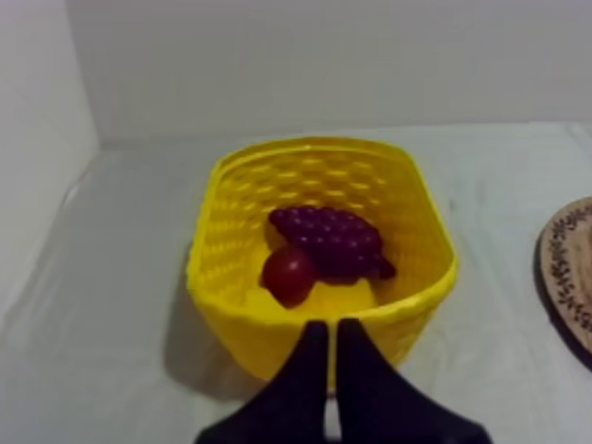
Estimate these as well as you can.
> I'd like to know which is nearer the camera: point 397,87 or point 69,371.
Point 69,371.
> Along the viewing direction, how far away is point 529,147?
62.3 centimetres.
> Along the viewing direction, how far away is point 448,171?
58.6 centimetres.
